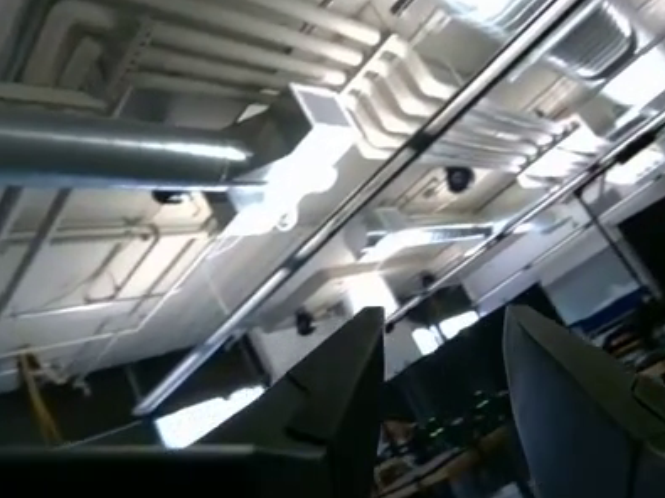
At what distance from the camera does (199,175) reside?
111.25 inches

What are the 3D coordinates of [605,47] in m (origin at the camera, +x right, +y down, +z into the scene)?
(1.788, -1.327, 3.396)

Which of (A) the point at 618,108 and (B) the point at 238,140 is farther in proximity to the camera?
(A) the point at 618,108

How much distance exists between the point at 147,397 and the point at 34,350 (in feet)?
3.32

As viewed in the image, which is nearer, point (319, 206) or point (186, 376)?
point (319, 206)

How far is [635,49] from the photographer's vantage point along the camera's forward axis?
3.62 meters

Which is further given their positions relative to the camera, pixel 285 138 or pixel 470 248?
pixel 470 248

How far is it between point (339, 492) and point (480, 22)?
3195 millimetres

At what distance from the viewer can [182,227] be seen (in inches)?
160.75

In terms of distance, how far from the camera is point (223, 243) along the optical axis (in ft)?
14.02

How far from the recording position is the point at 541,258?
16.320ft

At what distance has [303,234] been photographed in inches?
178.58

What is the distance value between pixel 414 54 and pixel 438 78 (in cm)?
20.4

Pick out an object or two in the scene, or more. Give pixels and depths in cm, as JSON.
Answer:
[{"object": "ceiling", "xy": [122, 95], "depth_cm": 284.3}]

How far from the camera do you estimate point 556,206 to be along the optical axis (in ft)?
16.38

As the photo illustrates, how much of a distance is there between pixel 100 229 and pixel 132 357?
1.83m

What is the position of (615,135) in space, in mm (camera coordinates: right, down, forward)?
(2512, -1015, 4604)

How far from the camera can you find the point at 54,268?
3.85 metres
